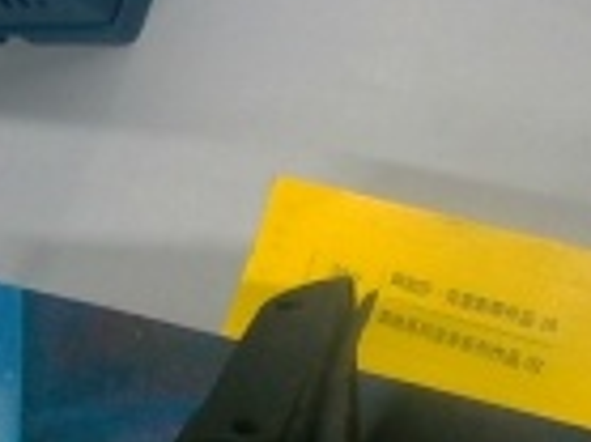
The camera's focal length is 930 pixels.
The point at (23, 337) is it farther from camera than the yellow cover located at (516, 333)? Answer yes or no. yes
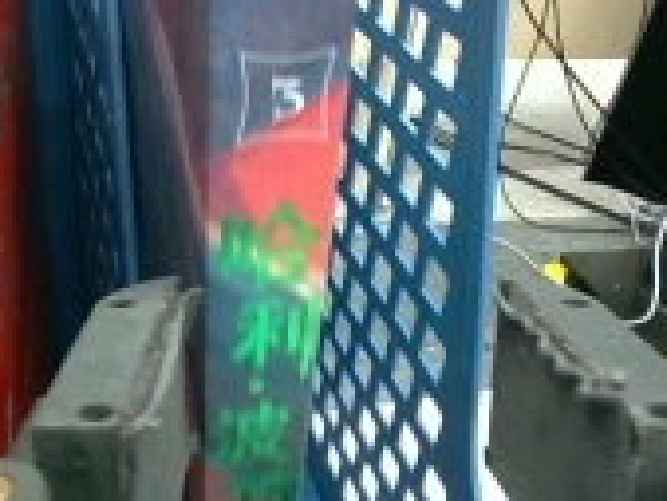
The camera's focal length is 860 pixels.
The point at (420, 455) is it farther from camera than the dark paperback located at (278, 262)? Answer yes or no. yes
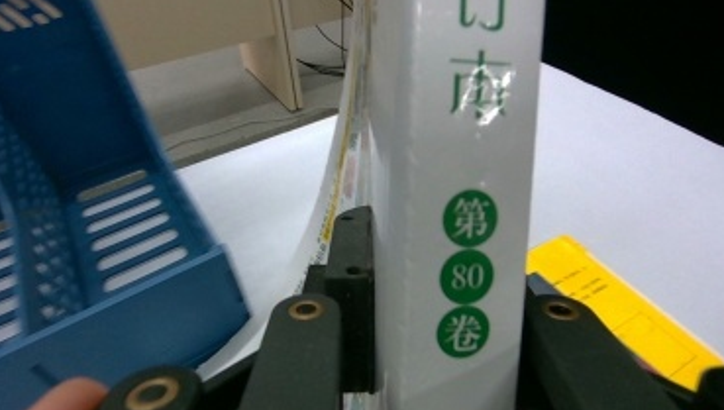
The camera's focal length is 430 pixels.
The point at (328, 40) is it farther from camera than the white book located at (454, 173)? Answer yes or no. yes
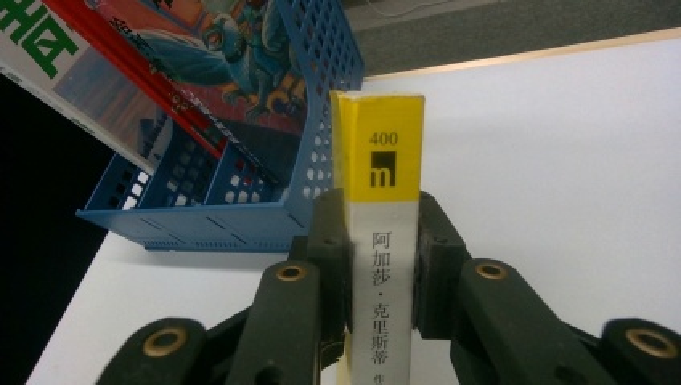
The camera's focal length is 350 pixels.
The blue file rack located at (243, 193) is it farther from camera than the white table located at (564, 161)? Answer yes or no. yes
